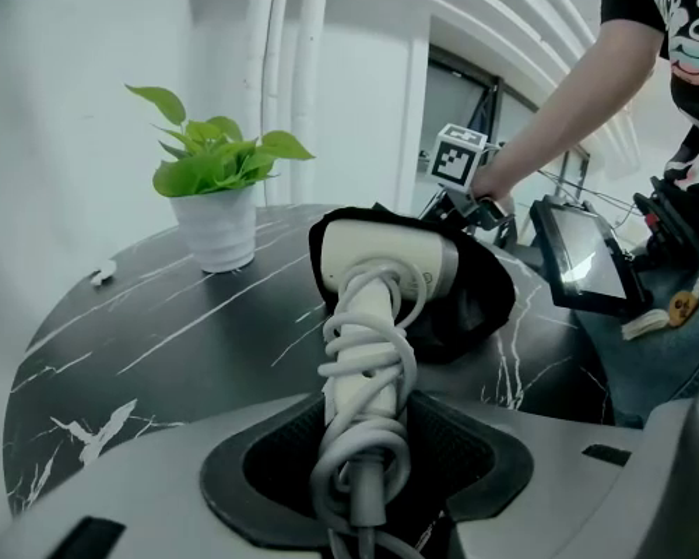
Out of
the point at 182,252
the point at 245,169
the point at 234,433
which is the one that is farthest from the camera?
the point at 182,252

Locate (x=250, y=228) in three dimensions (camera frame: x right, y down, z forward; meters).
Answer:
(-0.124, -0.065, 0.253)

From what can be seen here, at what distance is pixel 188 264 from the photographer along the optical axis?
10.60 inches

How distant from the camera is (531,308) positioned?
0.203 m

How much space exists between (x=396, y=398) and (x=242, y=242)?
24.0 cm

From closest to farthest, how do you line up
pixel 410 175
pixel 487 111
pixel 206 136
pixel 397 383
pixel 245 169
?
1. pixel 397 383
2. pixel 206 136
3. pixel 245 169
4. pixel 410 175
5. pixel 487 111

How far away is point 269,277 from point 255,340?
103 millimetres

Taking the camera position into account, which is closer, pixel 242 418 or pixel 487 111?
pixel 242 418

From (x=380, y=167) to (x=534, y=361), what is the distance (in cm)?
112.8

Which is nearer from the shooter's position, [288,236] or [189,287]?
[189,287]

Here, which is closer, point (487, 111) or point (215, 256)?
point (215, 256)

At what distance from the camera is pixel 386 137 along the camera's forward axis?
3.197ft

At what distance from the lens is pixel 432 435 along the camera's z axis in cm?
8.0

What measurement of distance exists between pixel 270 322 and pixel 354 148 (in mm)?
1024

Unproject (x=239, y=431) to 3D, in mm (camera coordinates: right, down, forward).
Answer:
(-41, 56, 63)

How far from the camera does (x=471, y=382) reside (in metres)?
0.126

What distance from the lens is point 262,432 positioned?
0.064 metres

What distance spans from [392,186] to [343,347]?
1186 mm

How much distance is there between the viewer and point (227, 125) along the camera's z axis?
0.759 ft

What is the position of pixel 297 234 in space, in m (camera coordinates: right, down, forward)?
(-0.097, -0.085, 0.386)

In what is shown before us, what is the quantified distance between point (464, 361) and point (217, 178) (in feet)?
0.935

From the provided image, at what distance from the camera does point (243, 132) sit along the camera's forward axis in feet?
2.074

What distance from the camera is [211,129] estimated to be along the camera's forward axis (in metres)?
0.157
